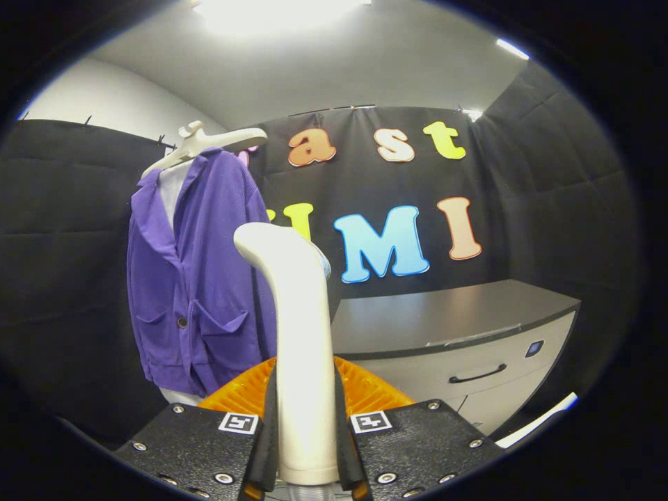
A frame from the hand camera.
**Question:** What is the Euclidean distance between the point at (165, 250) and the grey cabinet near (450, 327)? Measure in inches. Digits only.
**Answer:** 22.0

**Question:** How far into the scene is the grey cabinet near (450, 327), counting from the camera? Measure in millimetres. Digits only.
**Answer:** 364

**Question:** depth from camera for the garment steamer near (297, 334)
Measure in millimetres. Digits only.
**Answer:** 110

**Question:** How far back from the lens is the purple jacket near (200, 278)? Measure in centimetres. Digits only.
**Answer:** 34.4

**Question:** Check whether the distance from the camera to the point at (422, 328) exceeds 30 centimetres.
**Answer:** yes

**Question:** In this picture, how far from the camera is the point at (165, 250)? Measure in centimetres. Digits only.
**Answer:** 34.2

